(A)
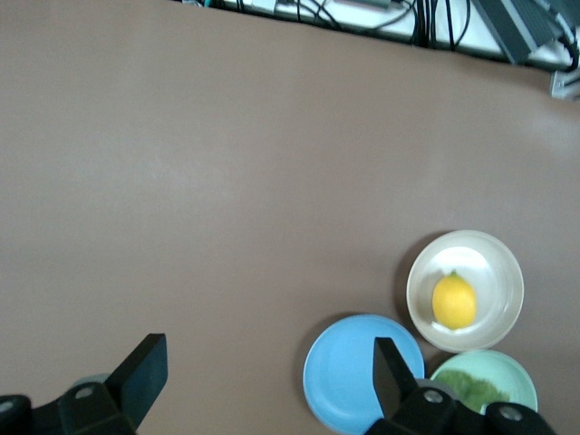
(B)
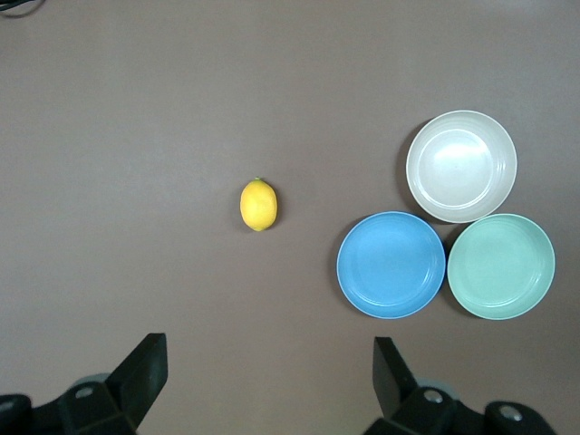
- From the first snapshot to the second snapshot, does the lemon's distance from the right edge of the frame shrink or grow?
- Grow
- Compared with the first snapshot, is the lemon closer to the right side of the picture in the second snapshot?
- No
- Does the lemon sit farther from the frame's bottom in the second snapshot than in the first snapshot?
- Yes
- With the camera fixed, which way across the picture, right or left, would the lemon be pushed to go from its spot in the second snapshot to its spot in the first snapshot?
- Right
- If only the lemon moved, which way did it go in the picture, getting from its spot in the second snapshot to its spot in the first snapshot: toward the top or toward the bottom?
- Toward the bottom
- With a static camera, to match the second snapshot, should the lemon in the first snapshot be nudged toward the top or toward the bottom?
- Toward the top
